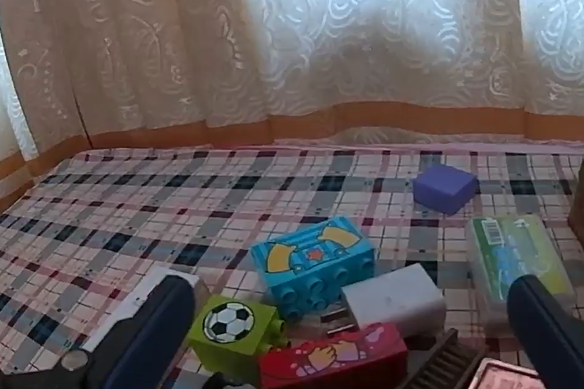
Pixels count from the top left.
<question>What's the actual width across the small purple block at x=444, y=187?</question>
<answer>48 mm</answer>
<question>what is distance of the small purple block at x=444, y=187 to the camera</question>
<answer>280 mm</answer>
